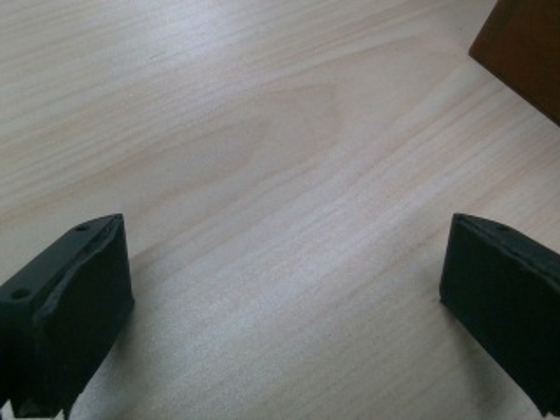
Pixel (448, 268) appears at a camera distance of 9.2 cm.
Seen from the camera, of pixel (417, 371) and pixel (160, 160) the further one is pixel (160, 160).
Depth-wise, of pixel (368, 109) and pixel (188, 336), the nearer is pixel (188, 336).
Pixel (553, 188) is at a depth of 12.6 cm.
